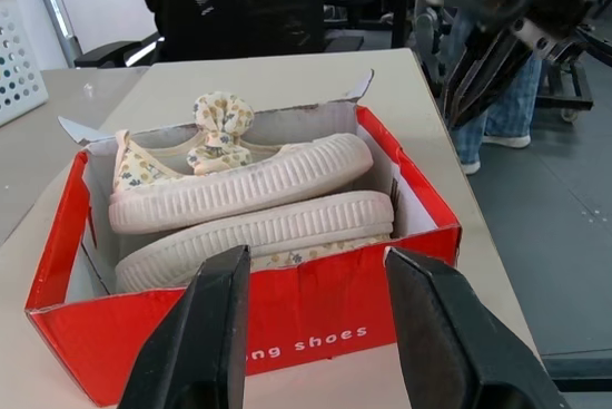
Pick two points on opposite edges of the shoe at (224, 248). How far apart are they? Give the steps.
Real size: about 15.6 cm
Endpoints: (115, 272), (393, 212)
Size in pixels = sqrt((393 - 115)^2 + (272 - 212)^2) = 284 px
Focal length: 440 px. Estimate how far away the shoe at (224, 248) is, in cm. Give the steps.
Depth = focal length * real size / size in pixels = 440 * 15.6 / 284 = 24.2 cm
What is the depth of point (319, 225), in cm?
24.2
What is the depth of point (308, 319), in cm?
21.4
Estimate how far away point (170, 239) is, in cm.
24.1
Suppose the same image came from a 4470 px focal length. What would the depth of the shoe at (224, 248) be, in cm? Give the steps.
Depth = focal length * real size / size in pixels = 4470 * 15.6 / 284 = 245.5 cm
